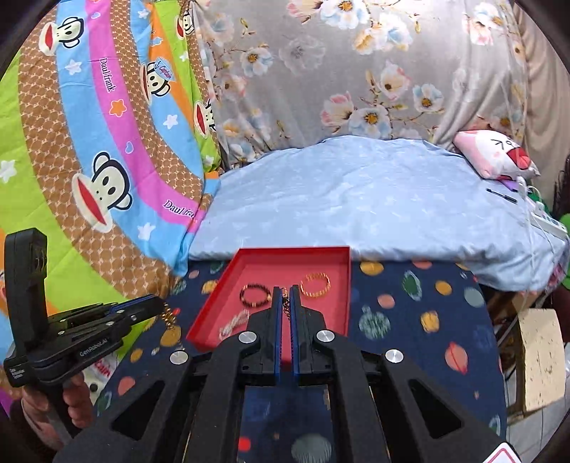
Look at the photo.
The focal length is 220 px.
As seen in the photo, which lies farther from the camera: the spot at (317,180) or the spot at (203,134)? The spot at (203,134)
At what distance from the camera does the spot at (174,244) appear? 0.52 metres
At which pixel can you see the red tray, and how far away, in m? (342,271), 0.43 metres
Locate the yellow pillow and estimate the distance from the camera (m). No yellow pillow in view
